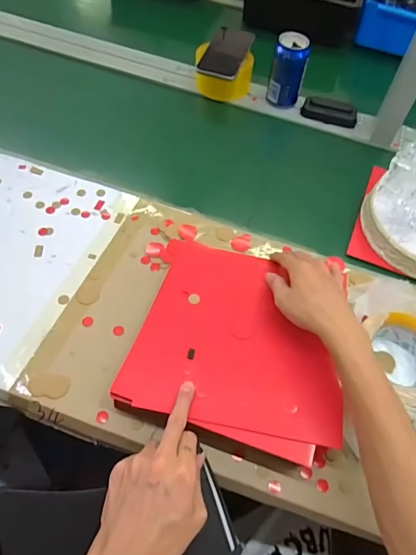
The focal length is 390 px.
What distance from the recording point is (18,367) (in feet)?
1.58

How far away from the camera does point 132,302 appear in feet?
1.76

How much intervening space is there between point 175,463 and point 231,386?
108 mm

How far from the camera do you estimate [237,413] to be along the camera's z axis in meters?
0.41

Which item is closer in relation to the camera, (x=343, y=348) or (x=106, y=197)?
(x=343, y=348)

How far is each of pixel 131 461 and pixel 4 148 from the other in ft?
3.31

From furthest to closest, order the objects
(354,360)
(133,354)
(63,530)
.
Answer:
(63,530)
(133,354)
(354,360)

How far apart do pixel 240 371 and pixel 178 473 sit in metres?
0.13

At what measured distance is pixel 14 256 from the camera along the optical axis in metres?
0.57

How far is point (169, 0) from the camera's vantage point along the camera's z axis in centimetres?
105.0

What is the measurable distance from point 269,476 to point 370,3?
38.50 inches

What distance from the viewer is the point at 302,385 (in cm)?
41.3

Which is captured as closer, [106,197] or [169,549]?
[169,549]

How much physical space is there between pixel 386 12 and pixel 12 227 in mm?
876

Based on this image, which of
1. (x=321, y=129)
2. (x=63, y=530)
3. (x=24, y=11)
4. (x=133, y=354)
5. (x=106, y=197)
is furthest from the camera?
(x=24, y=11)

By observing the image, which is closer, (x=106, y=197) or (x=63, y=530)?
(x=63, y=530)

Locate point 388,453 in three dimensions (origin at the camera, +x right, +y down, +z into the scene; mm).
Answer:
(153, 150, 321)

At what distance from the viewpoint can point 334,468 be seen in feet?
1.40

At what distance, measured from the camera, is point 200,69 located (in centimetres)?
76.0

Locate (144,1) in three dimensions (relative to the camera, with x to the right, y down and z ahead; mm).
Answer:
(-164, -719, 1069)

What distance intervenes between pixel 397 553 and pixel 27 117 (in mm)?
1153

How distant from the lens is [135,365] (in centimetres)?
43.2

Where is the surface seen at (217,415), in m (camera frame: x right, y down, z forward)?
(0.011, 0.146, 0.411)
